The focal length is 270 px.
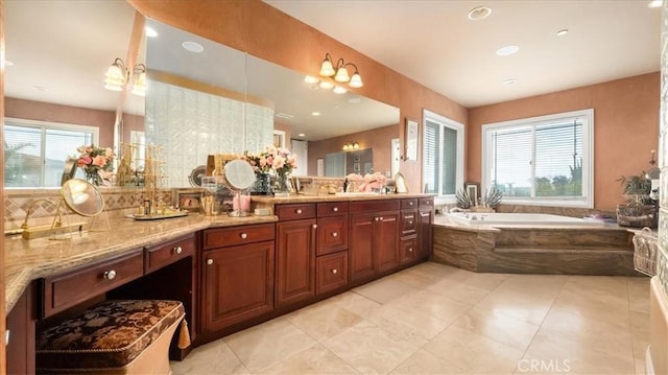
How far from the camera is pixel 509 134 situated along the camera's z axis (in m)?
4.85

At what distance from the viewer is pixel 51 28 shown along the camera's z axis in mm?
1348

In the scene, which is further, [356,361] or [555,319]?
[555,319]

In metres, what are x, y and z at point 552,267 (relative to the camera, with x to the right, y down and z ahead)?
(2.45, 0.90, 3.02)

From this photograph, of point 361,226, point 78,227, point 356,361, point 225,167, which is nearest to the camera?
point 78,227

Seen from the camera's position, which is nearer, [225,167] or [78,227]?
[78,227]

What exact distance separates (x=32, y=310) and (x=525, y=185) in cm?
576

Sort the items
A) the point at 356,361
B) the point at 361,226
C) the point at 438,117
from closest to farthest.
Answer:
the point at 356,361 < the point at 361,226 < the point at 438,117

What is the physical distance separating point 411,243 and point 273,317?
1.82 m

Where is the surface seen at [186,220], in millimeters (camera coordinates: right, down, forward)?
(-899, 203, 1640)

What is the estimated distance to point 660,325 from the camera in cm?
109

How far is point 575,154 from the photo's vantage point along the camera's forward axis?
424 centimetres

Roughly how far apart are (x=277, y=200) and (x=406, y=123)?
102 inches

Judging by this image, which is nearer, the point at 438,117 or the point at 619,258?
the point at 619,258

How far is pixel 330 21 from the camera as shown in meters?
2.61

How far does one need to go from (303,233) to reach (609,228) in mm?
3572

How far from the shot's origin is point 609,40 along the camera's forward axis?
2.85 meters

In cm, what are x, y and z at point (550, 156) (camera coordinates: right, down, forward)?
(358, -52, 445)

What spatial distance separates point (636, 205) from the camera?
321 centimetres

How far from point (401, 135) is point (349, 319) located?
2604mm

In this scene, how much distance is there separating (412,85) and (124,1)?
11.2ft

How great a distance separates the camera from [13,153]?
1233 mm

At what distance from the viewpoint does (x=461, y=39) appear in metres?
2.88
